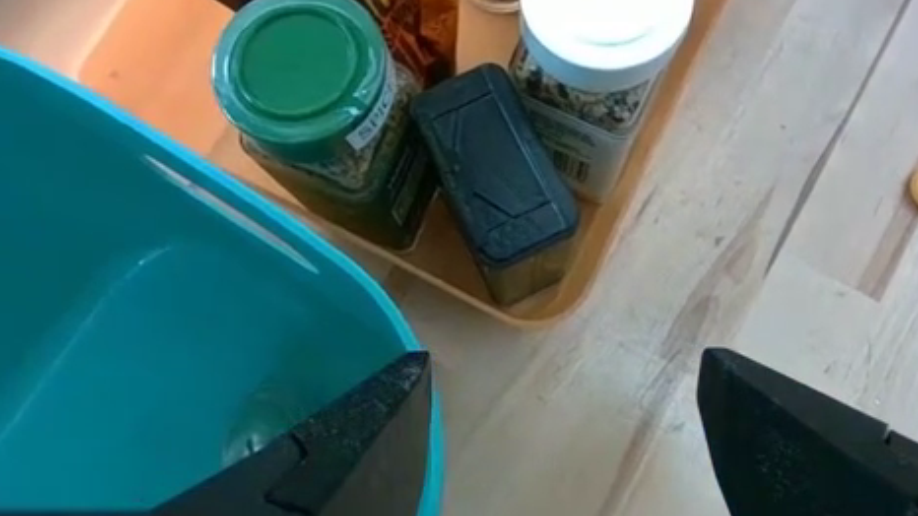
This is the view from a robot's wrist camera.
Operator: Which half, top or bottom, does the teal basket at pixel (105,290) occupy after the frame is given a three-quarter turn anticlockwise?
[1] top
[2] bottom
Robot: [1] top
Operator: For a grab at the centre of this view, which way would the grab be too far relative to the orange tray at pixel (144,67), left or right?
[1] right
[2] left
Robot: [1] right
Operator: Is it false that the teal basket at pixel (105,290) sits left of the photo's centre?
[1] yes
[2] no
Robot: [2] no
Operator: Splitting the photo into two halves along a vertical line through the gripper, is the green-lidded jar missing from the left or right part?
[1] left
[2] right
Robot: [2] right
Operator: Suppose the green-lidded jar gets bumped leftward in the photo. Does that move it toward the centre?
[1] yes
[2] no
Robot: [2] no
